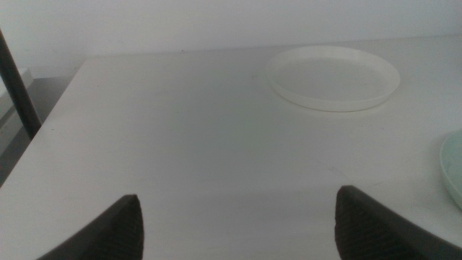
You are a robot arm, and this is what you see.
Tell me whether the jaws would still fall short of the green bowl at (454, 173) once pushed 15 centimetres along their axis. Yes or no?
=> yes
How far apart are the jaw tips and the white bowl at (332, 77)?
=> 43.6 centimetres
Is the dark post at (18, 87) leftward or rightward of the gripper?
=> left
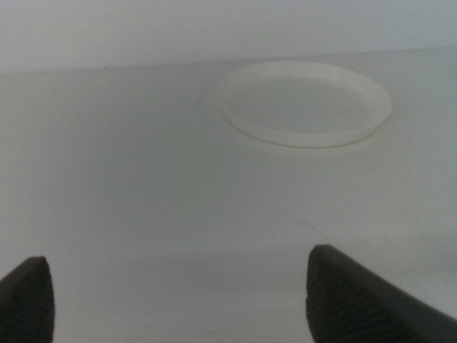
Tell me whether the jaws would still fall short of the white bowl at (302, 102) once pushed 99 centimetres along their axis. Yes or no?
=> no
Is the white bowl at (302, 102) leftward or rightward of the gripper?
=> right
